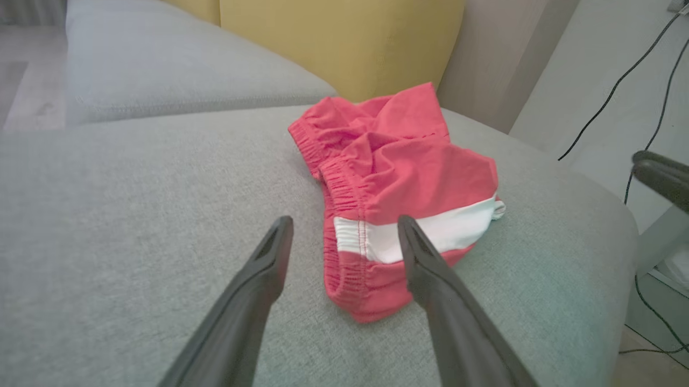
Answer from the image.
| the spot at <527, 305> z-depth | 20 cm |
| the spot at <226, 77> z distance from camera | 55 cm |
| the spot at <432, 39> observed depth | 69 cm |
| the spot at <184, 190> depth from viewpoint | 20 cm |
| farther of the spot at <330, 112> and the spot at <117, 178> | the spot at <330, 112> |
| the spot at <297, 155> depth value | 28 cm |
